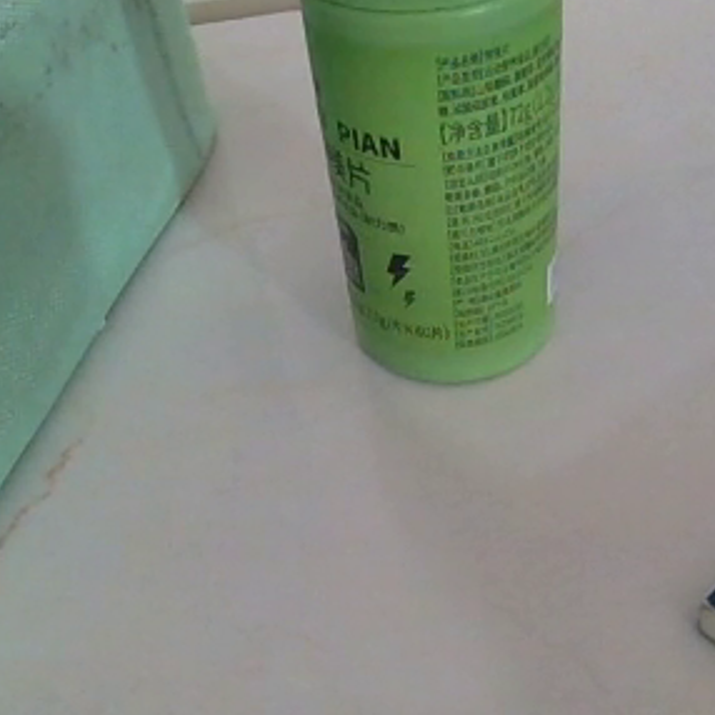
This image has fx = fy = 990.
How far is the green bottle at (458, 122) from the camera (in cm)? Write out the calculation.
Physical size ≈ 4.8 cm
Endpoints: (318, 122), (558, 122)
Apparent size = 558 - 318 = 240 px
Depth = focal length × physical size / apparent size = 990 × 4.8 / 240 = 19.8 cm
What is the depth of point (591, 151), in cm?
29.7
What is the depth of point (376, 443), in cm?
22.3
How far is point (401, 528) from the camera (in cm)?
20.6
